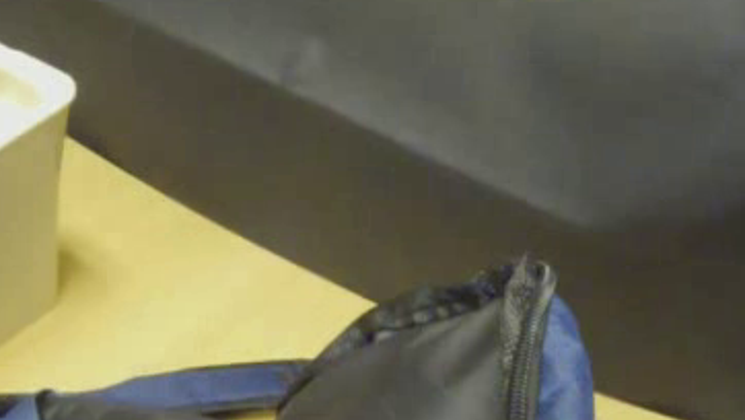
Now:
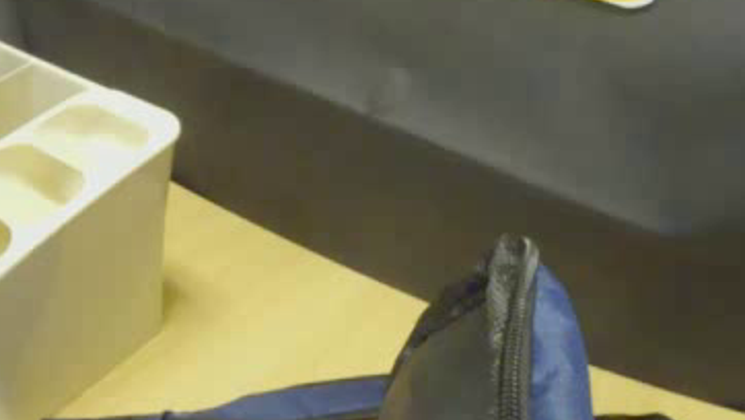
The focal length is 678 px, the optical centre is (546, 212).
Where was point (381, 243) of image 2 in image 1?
[289, 222]
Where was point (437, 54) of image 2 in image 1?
[354, 25]
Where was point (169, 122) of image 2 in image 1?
[65, 85]
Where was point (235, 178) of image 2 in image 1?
[145, 147]
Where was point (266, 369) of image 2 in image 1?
[159, 352]
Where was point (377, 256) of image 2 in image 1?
[286, 235]
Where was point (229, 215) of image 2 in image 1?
[141, 186]
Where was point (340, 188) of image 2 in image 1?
[249, 163]
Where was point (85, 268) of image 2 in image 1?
out of view
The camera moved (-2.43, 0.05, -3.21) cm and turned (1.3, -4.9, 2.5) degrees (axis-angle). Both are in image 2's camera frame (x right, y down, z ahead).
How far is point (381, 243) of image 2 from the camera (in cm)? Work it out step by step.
Match in image 1: (289, 222)
Lens distortion: too large to triangulate
Depth ~ 64.1 cm
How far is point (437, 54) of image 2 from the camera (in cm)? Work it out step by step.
Match in image 1: (354, 25)
Lens distortion: too large to triangulate
Depth ~ 56.2 cm
